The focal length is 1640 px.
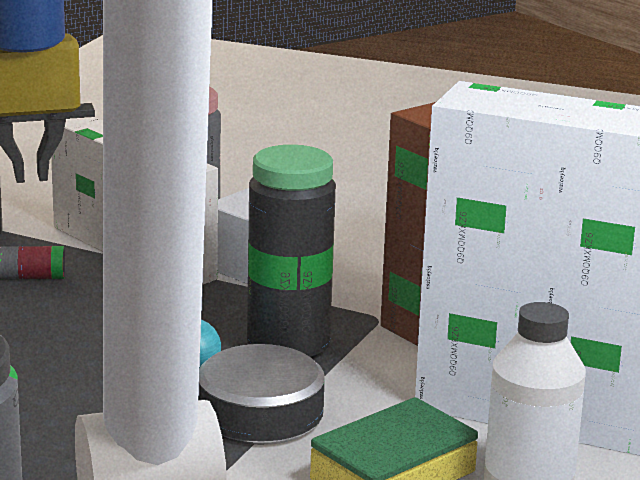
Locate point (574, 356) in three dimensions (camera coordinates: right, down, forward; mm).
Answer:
(154, 71, 995)

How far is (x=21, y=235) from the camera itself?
1.384 meters

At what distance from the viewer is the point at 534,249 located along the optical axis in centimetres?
105.2

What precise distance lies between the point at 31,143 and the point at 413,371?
574 millimetres

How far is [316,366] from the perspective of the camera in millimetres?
1104

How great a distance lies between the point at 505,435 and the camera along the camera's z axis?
3.287 feet

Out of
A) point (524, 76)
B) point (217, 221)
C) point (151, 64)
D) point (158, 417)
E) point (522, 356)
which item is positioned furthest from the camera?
point (524, 76)

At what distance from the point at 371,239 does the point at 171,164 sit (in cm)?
67.9

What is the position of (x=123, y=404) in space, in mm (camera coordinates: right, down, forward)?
(-95, 80, 796)

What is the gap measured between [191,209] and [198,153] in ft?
0.090

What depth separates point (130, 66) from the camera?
2.319 ft

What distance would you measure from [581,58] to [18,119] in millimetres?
3944

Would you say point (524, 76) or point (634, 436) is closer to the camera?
point (634, 436)

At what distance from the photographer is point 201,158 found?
742 mm

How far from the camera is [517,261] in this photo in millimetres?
1059

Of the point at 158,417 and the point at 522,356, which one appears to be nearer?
the point at 158,417

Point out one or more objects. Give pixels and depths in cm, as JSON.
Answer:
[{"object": "can", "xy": [263, 393], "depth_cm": 106.7}, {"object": "bottle", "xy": [535, 400], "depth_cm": 98.4}]

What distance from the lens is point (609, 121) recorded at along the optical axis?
102.1cm
